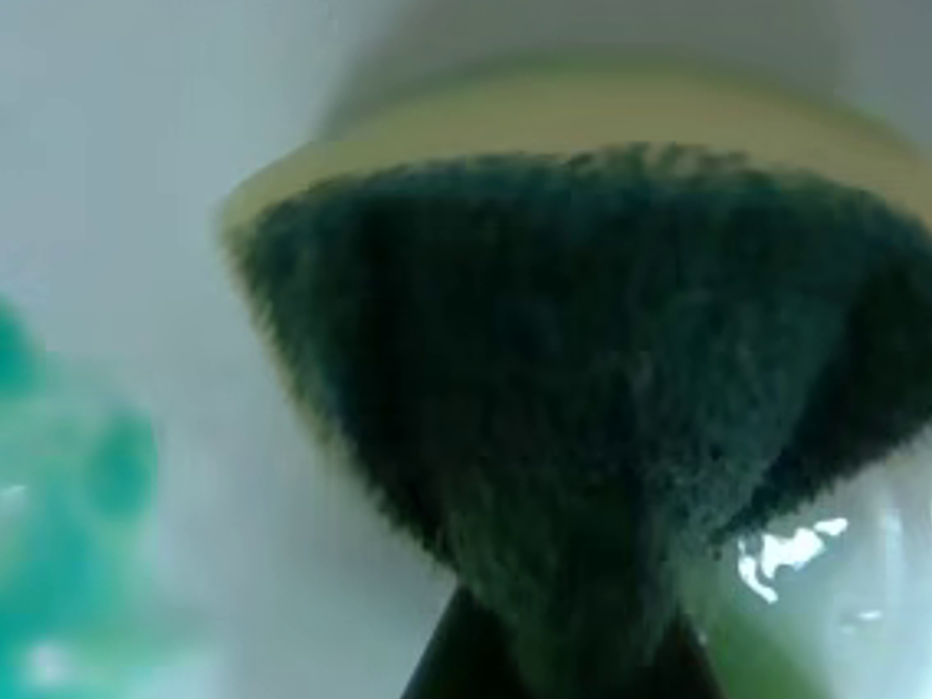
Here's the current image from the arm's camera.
Q1. How wide must the gripper open to fit around the sponge seen at (612, 277)? Answer in a sentence.
A1. It measures about 5.5 centimetres.

Q2. Could you estimate how far the sponge seen at (612, 277) is from the camera? Answer in a sentence.
A2. The depth is 9.0 centimetres.

